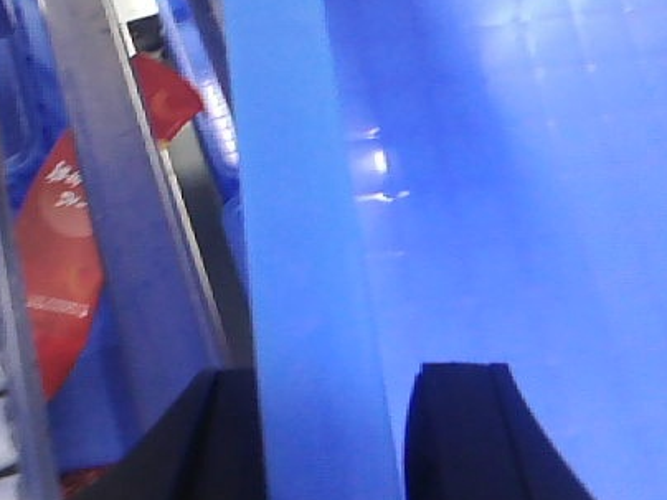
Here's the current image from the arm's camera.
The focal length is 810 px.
Query: I want to know how far the point at 646,0 is from the camera. Answer in inches.
Result: 12.1 in
Query: what is distance of the point at 104,174 to the camera
Answer in inches.
Result: 15.1 in
Query: Tell me the distance between the camera and the point at 468,103. Answer in inches.
Result: 11.5 in
Query: What's the depth to the point at 614,202? Answer in inches.
Result: 11.0 in
Query: Please give distance of the point at 646,0 from the point at 614,202. Answer in inches.
Result: 3.4 in
Query: please estimate depth for the point at 377,226
Answer in inches.
Result: 11.2 in
Query: So how far away from us is the point at 428,340 in this picture? Answer in inches.
Result: 10.6 in
Query: Could you estimate how far the point at 347,116 is from the camera? Answer in inches.
Result: 11.7 in
